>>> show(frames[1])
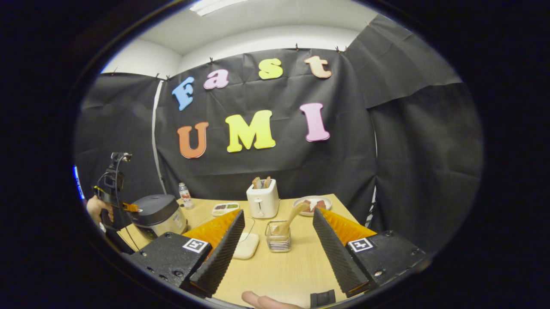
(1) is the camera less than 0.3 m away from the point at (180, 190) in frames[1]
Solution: No.
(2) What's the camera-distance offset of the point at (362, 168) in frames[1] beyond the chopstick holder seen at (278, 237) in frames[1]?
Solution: Roughly 0.528 m.
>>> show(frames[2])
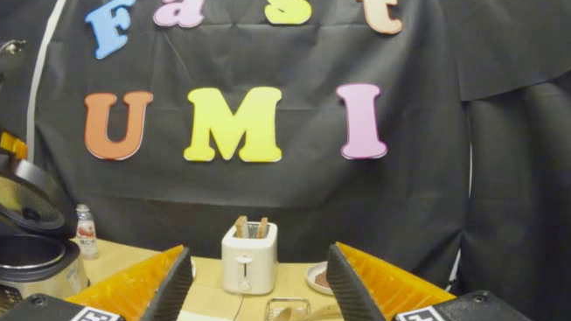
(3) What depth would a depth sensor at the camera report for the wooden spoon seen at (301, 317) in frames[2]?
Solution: Roughly 0.377 m.
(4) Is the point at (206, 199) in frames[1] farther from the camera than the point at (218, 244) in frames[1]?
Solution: Yes.
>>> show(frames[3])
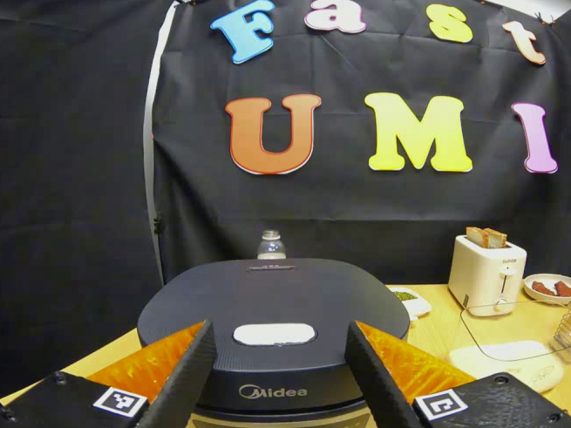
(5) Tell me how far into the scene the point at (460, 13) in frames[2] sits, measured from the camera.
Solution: Roughly 0.885 m.
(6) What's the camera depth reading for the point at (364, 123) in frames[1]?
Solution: Roughly 0.845 m.
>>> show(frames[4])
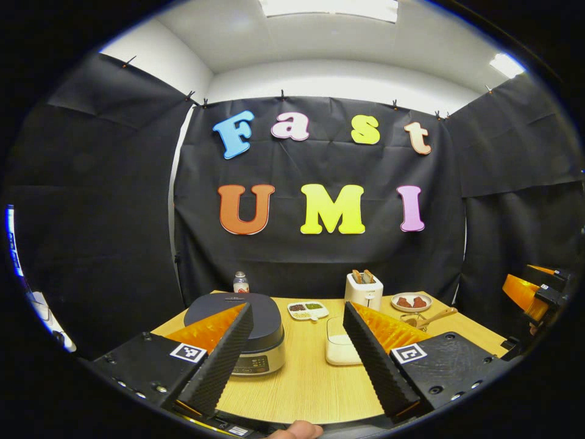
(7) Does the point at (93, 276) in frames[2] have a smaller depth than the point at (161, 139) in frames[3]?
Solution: Yes.
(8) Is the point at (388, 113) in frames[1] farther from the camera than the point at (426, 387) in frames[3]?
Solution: Yes.
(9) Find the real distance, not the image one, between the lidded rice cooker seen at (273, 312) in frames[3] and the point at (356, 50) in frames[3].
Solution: Roughly 0.916 m.
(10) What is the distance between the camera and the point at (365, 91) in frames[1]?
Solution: Roughly 0.791 m.
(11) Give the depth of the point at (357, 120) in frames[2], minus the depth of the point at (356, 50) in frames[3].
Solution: 0.239 m.
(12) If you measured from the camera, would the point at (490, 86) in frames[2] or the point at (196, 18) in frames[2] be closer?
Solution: The point at (490, 86) in frames[2].
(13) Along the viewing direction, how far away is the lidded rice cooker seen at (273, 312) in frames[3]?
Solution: Roughly 0.179 m.
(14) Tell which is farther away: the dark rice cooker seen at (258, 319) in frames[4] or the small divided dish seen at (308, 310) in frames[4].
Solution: The small divided dish.
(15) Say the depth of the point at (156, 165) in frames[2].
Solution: Roughly 0.962 m.
